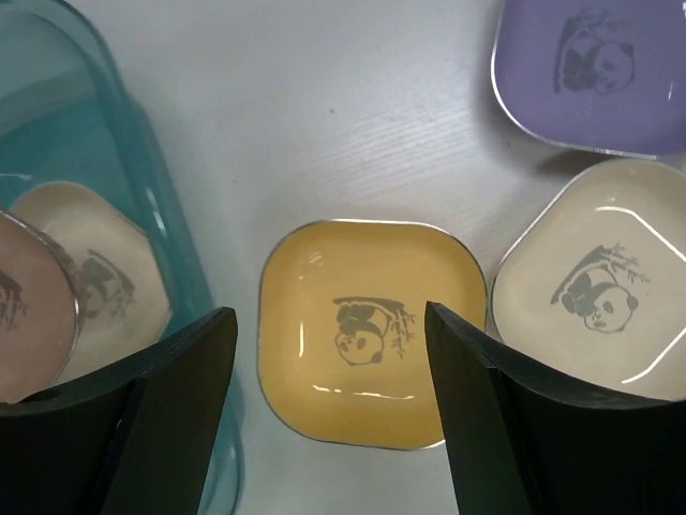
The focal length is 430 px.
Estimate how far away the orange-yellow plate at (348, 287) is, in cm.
27.8
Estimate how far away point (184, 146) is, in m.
0.318
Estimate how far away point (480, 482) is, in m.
0.091
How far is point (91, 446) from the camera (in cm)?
6.5
